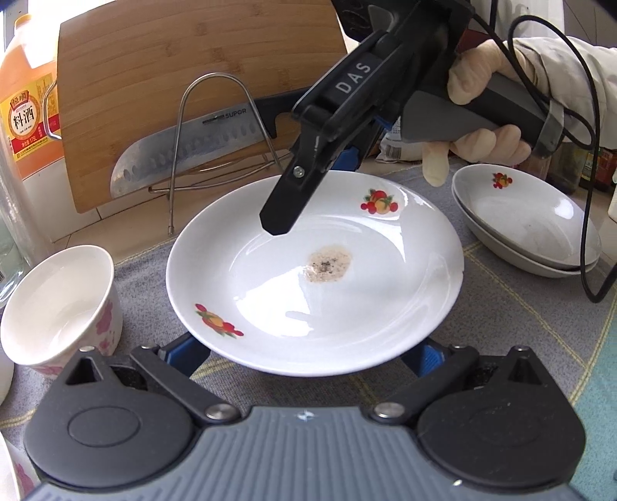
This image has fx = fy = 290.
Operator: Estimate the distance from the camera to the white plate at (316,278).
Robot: 17.4 centimetres
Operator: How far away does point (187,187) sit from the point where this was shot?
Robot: 31.9 centimetres
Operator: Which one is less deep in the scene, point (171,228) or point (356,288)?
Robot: Point (356,288)
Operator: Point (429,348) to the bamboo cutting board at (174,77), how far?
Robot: 31.4 centimetres
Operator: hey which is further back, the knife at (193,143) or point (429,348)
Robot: The knife at (193,143)
